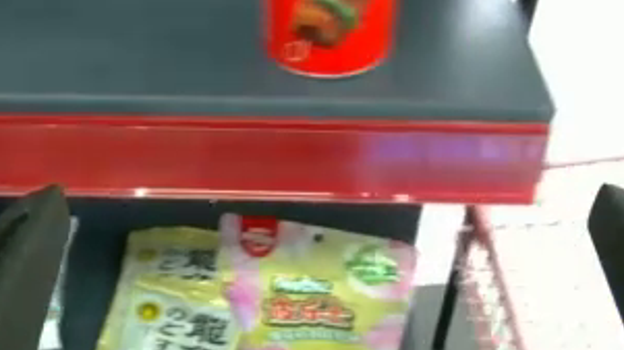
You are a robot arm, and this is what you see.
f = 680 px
Operator: Has the spot at pixel (297, 56) got more than 80 centimetres of space between it and the camera? Return a boolean.
Robot: False
Operator: Find the distance between the spot at pixel (173, 90) and the camera. No need to be exact. Say it as you would aloud.
Robot: Thirty-three centimetres
Operator: the depth at the spot at pixel (388, 309)? No need to be exact. Say it as you would aloud.
Robot: Fifty-six centimetres
